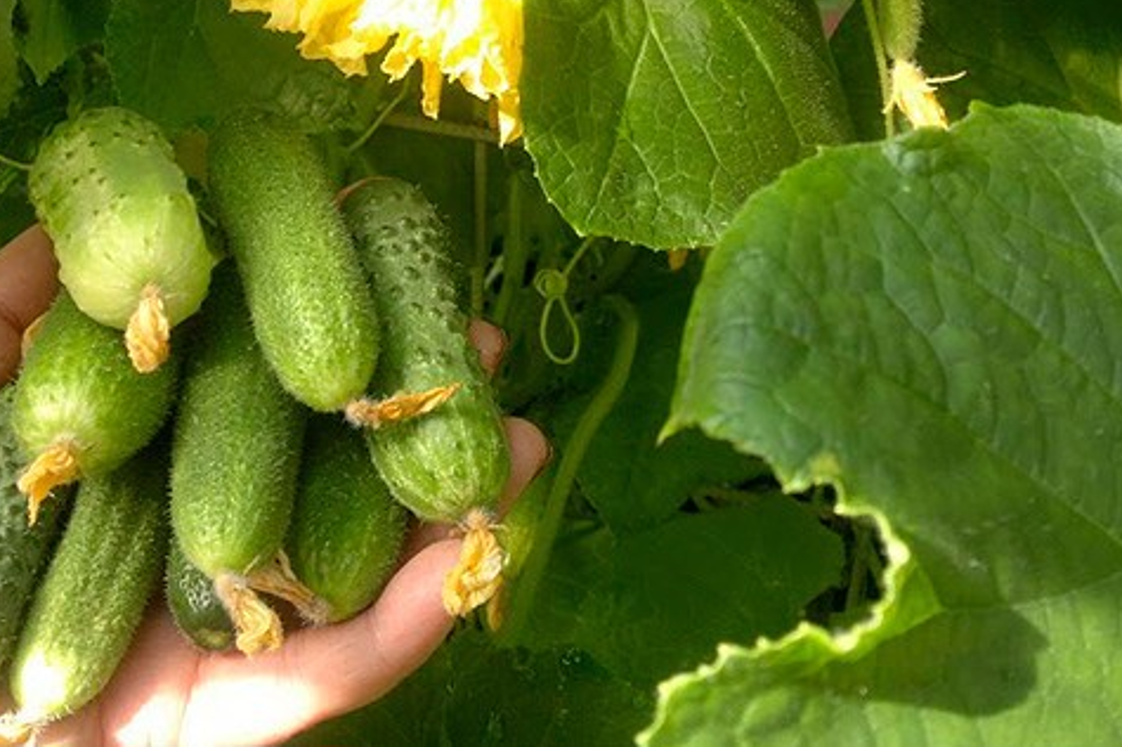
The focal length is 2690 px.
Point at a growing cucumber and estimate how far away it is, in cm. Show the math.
Position in the image: (433, 358)
Edges: (386, 178), (480, 603)
Size in the image = √((480 − 386)² + (603 − 178)²) = 435 px
Actual size ≈ 9.6 cm
Distance from the camera = focal length × actual size ÷ size in the image = 2690 × 9.6 ÷ 435 = 59.4 cm
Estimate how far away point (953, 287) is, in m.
0.49
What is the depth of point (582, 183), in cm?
56.2
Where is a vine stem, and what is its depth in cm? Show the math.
Position in the image: (575, 457)
Edges: (511, 627), (634, 308)
Size in the image = √((634 − 511)² + (627 − 308)²) = 342 px
Actual size ≈ 8.5 cm
Distance from the camera = focal length × actual size ÷ size in the image = 2690 × 8.5 ÷ 342 = 66.9 cm
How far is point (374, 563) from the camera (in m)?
0.59
